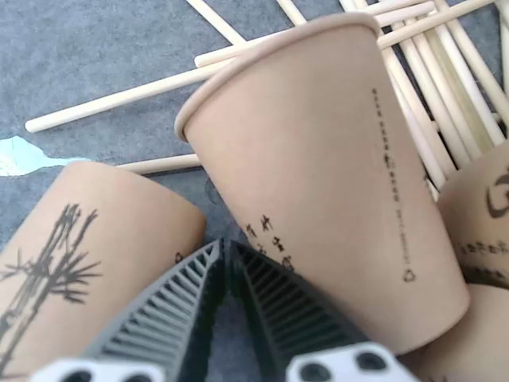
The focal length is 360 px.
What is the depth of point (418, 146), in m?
0.160
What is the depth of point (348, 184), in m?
0.096
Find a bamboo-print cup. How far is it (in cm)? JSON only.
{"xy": [72, 255], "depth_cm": 10.1}
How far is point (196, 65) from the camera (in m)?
0.175
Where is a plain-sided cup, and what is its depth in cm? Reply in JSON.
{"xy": [318, 176], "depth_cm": 9.7}
